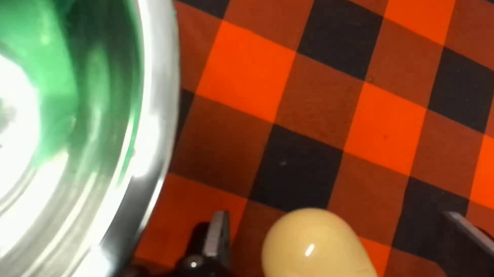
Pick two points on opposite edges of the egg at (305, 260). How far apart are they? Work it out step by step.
True size ≈ 4.7 cm
Edge pixels: (261, 261), (370, 259)
Size in pixels = √((370 - 261)² + (261 - 259)²) = 109 px
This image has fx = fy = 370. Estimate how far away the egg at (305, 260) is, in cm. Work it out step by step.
Distance from the camera = focal length · true size / size in pixels = 370 · 4.7 / 109 = 16.0 cm
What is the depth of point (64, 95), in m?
0.156
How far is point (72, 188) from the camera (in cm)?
14.4
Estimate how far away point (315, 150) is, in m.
0.193
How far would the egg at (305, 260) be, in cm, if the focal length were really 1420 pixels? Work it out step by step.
Distance from the camera = focal length · true size / size in pixels = 1420 · 4.7 / 109 = 61.2 cm
